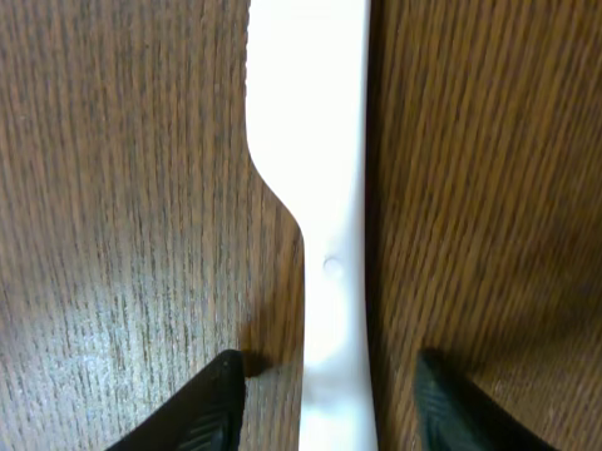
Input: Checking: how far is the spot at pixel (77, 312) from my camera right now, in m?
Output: 0.102 metres.
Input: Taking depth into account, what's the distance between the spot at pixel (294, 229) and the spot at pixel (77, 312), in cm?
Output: 5.8 centimetres.
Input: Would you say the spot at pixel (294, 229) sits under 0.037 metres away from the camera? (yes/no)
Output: No.
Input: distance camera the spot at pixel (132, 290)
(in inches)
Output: 3.8 inches.
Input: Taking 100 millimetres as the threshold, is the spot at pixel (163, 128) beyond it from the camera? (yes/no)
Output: No.
